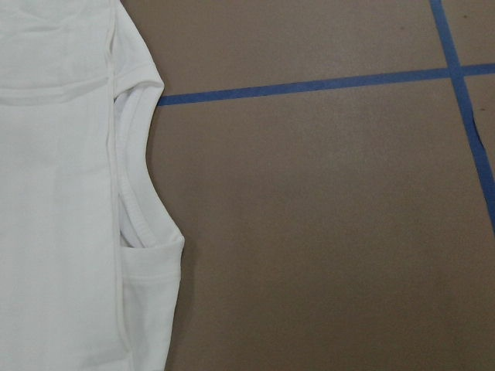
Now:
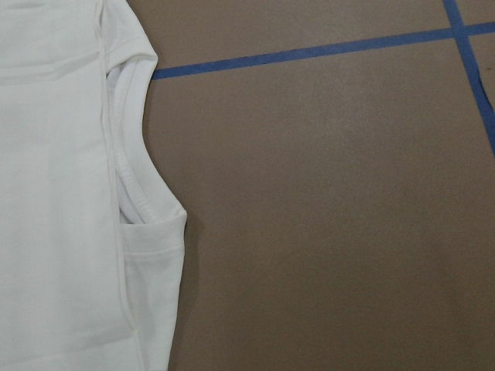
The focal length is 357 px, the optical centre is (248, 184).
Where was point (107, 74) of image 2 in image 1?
[114, 99]
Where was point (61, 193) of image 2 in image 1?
[65, 214]
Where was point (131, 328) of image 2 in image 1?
[126, 350]
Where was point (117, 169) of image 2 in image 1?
[119, 193]
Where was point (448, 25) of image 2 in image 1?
[444, 65]
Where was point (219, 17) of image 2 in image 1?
[224, 47]
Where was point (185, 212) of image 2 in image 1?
[183, 238]
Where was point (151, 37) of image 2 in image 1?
[159, 64]
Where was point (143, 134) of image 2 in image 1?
[146, 159]
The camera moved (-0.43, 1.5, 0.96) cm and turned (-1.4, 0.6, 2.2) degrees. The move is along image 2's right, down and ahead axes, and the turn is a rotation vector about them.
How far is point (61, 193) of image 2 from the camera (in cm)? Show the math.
Match in image 1: (65, 214)
Lens distortion: small
Corrected for the turn = (65, 214) rotated by (1.4, -0.6, -2.2) degrees = (62, 212)
Parallax in y = 212 − 193 = 19 px
Pixels from centre = 212 − 184 = 28 px
Depth = (focal length × move down − pixels from centre × move ahead) ÷ parallax = (357 × 1.5 − 28 × 0.96) ÷ 19 = (535.5 − 26.88) ÷ 19 = 508.62 ÷ 19 = 26.8 cm
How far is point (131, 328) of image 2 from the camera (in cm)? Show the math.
Match in image 1: (126, 350)
Lens distortion: small
Corrected for the turn = (126, 350) rotated by (1.4, -0.6, -2.2) degrees = (129, 345)
Parallax in y = 345 − 328 = 17 px
Pixels from centre = 345 − 184 = 161 px
Depth = (focal length × move down − pixels from centre × move ahead) ÷ parallax = (357 × 1.5 − 161 × 0.96) ÷ 17 = (535.5 − 154.56) ÷ 17 = 380.94 ÷ 17 = 22.4 cm
